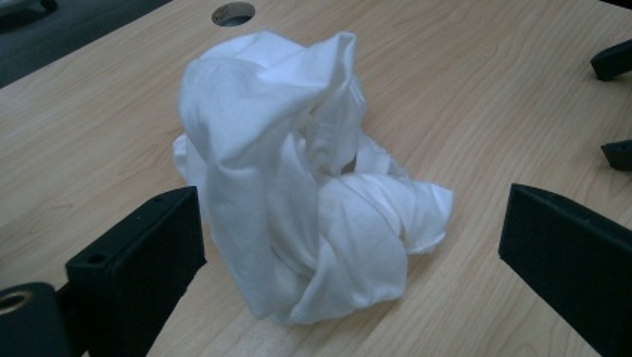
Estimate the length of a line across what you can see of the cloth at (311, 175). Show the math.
Physical size ≈ 15.6 cm
Edge pixels: (237, 37), (378, 301)
Size in the image = √((378 − 237)² + (301 − 37)²) = 299 px
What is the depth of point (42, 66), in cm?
131.6
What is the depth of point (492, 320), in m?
0.18
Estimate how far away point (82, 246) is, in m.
0.22
